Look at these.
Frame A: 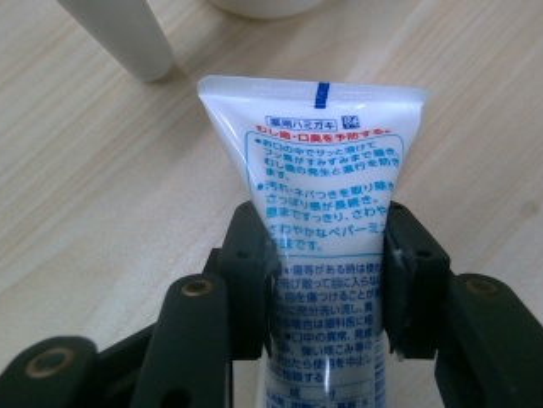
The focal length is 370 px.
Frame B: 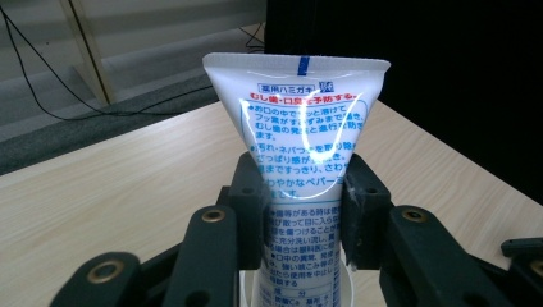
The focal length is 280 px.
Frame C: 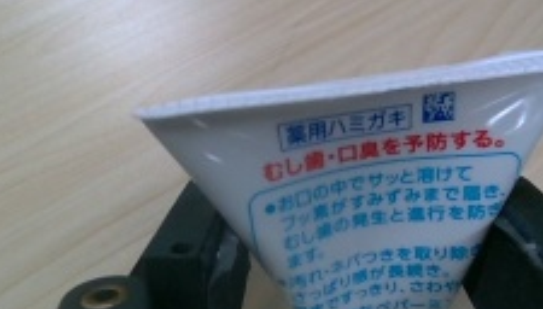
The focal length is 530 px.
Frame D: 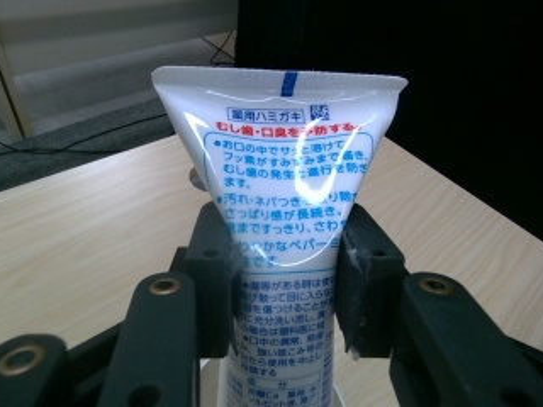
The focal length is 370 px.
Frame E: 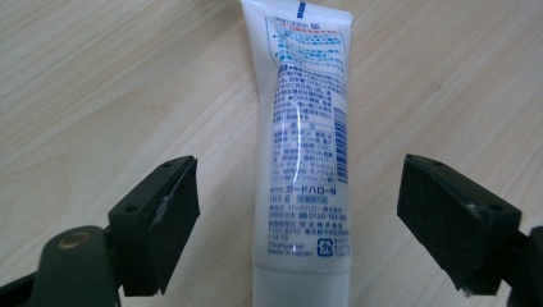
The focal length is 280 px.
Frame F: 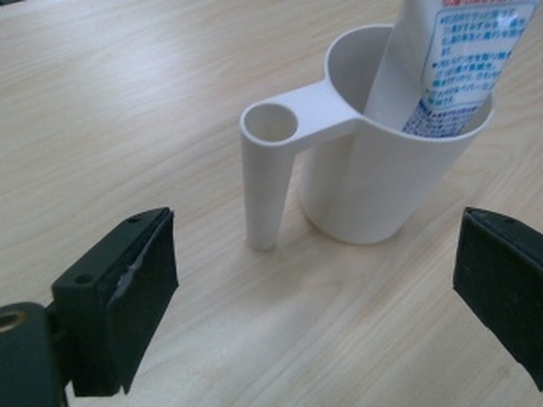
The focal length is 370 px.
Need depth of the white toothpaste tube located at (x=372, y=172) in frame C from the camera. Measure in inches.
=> 2.8 in
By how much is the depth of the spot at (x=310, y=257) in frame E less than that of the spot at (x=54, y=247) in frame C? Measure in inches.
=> 4.9 in
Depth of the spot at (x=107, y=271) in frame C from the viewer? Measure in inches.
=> 8.4 in
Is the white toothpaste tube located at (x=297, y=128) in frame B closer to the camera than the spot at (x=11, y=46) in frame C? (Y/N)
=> Y
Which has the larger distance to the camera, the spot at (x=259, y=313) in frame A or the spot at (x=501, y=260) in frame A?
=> the spot at (x=501, y=260) in frame A
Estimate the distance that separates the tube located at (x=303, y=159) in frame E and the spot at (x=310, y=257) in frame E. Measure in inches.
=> 1.4 in
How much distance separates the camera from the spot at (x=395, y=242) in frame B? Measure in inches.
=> 2.7 in
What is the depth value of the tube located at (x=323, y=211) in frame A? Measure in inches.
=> 3.4 in
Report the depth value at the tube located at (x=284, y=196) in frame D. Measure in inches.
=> 3.4 in
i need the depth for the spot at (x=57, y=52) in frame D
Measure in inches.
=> 50.1 in
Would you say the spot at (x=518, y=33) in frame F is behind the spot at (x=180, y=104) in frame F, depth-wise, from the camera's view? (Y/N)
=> N
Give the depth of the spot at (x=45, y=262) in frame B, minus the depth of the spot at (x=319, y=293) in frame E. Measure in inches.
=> 6.6 in
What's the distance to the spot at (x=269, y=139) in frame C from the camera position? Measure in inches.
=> 2.7 in
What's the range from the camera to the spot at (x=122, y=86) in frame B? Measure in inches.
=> 59.8 in
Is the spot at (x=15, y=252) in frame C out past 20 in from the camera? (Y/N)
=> N
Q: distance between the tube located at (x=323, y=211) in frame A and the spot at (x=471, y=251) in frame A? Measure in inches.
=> 2.9 in
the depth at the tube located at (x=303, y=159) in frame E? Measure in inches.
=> 4.1 in
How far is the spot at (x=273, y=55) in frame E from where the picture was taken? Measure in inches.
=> 4.9 in
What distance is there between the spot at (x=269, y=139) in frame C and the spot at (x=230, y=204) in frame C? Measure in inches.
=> 0.5 in
